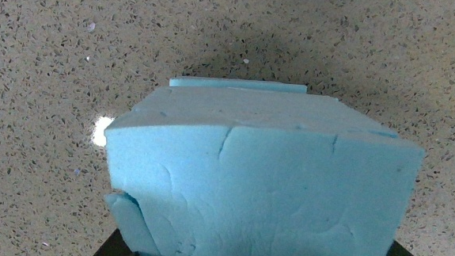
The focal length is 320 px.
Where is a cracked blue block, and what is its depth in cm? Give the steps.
Location: (260, 204)
Endpoints: (106, 199), (407, 199)
Span in the image = 407 − 106 = 301 px
Actual span ≈ 6.1 cm
Depth = focal length × actual span ÷ span in the image = 320 × 6.1 ÷ 301 = 6.5 cm
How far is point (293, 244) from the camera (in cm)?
6.4
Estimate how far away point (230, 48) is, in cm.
18.4
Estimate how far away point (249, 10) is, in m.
0.181
